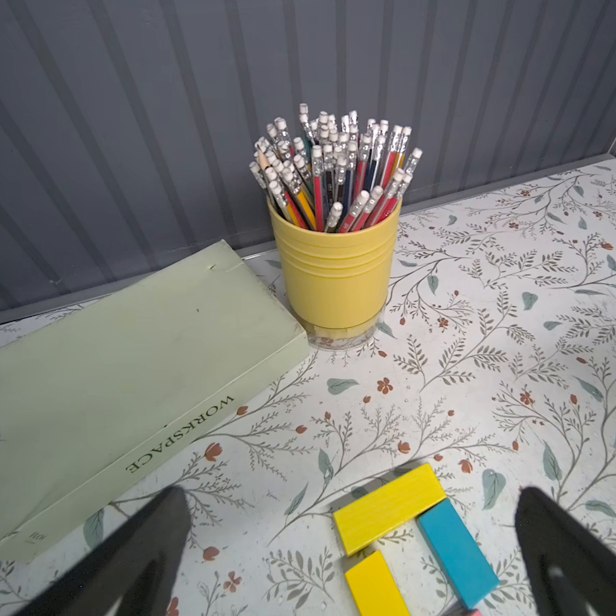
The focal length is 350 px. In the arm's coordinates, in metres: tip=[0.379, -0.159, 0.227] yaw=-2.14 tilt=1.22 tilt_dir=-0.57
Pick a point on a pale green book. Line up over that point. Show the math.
Pale green book: pixel (85, 403)
Going straight down, the gripper lands at: (345, 594)
Gap right in the picture: about -0.227 m
Gap up in the picture: about 0.119 m
Picture right, in the arm's axes = (cos(yaw), sin(yaw)) = (cos(-2.14), sin(-2.14)) = (-0.539, -0.842)
Picture up, in the arm's axes = (-sin(yaw), cos(yaw)) = (0.842, -0.539)
Move = gap right * picture right + gap up * picture up = -0.227 * (-0.539, -0.842) + 0.119 * (0.842, -0.539) = (0.223, 0.127) m
New position = tip + move = (0.379, -0.159) + (0.223, 0.127) = (0.602, -0.032) m
Length of the move = sqrt(0.223^2 + 0.127^2) = 0.257 m
Lined up before the move (within 0.02 m)? 0.257 >= 0.02, so no
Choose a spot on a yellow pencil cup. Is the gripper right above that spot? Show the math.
Yellow pencil cup: pixel (335, 266)
Going straight down, the gripper lands at: (345, 594)
Gap right in the picture: about -0.011 m
Gap up in the picture: about 0.188 m
Picture right, in the arm's axes = (cos(yaw), sin(yaw)) = (cos(-2.14), sin(-2.14)) = (-0.539, -0.842)
Picture up, in the arm's axes = (-sin(yaw), cos(yaw)) = (0.842, -0.539)
Move = gap right * picture right + gap up * picture up = -0.011 * (-0.539, -0.842) + 0.188 * (0.842, -0.539) = (0.164, -0.092) m
New position = tip + move = (0.379, -0.159) + (0.164, -0.092) = (0.543, -0.251) m
Length of the move = sqrt(0.164^2 + (-0.092)^2) = 0.188 m
Lined up (within 0.02 m)? 0.188 >= 0.02, so no
